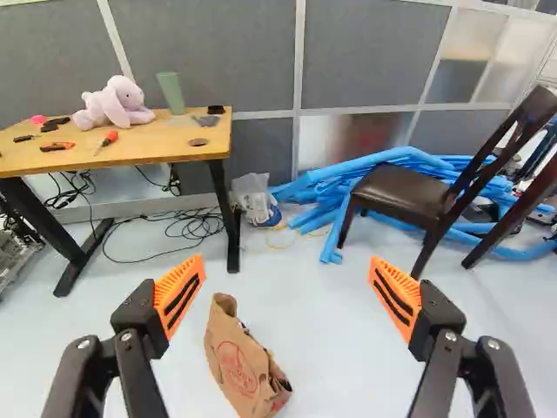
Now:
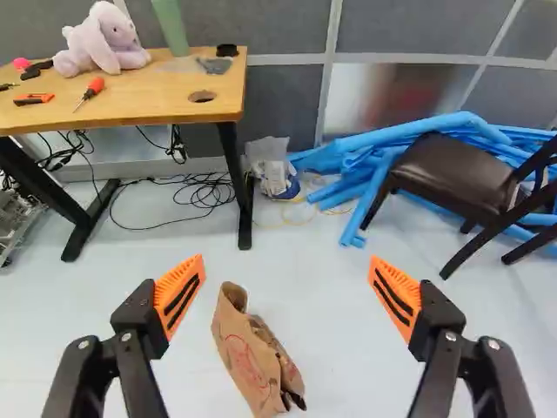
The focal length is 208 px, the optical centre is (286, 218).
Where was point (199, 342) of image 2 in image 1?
[191, 363]
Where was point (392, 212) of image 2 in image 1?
[364, 232]
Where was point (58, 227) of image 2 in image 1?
[50, 267]
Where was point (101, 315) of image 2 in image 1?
hidden
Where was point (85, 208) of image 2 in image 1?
[80, 245]
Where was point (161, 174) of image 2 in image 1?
[154, 212]
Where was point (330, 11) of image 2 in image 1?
[293, 80]
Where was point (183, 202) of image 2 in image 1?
[174, 235]
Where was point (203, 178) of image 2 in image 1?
[193, 213]
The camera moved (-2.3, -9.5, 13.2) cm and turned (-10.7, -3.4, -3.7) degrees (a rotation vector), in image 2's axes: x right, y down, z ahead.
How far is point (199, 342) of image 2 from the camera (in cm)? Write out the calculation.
Same point in image 1: (191, 363)
Lens distortion: small
Corrected for the turn = (191, 363) rotated by (10.7, 3.4, 3.7) degrees = (207, 304)
Shift in y = 304 - 342 = -38 px
Pixels from centre = 304 - 218 = 86 px
Depth = (focal length * move down - pixels from centre * move ahead) / shift = (208 * (-9.5) - 86 * 13.2) / (-38) = (-1976 - 1135.2) / (-38) = -3111.2 / (-38) = 81.9 cm
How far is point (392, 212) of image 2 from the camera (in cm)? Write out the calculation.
Same point in image 1: (364, 232)
Lens distortion: small
Corrected for the turn = (364, 232) rotated by (10.7, 3.4, 3.7) degrees = (379, 198)
Shift in y = 198 - 212 = -14 px
Pixels from centre = 198 - 218 = -20 px
Depth = (focal length * move down - pixels from centre * move ahead) / shift = (208 * (-9.5) - (-20) * 13.2) / (-14) = (-1976 - (-264)) / (-14) = -1712 / (-14) = 122.3 cm
